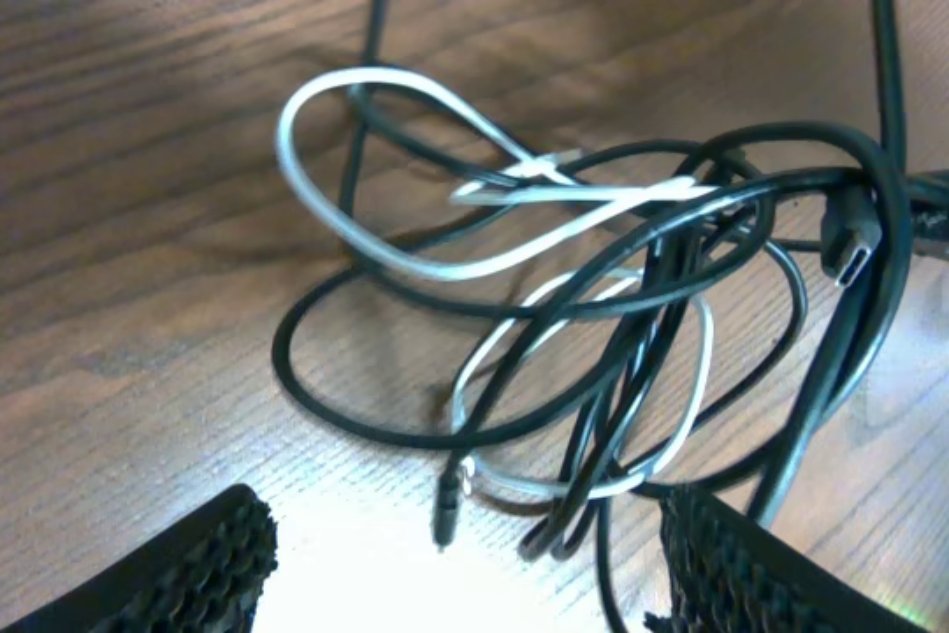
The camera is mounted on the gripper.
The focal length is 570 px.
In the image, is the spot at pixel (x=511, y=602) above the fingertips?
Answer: No.
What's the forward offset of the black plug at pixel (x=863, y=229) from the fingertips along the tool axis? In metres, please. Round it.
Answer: About 0.05 metres, forward only.
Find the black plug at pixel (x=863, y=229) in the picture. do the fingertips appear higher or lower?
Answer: In the picture, the fingertips appear lower than the black plug at pixel (x=863, y=229).
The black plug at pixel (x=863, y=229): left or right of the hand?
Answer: Right, no doubt.
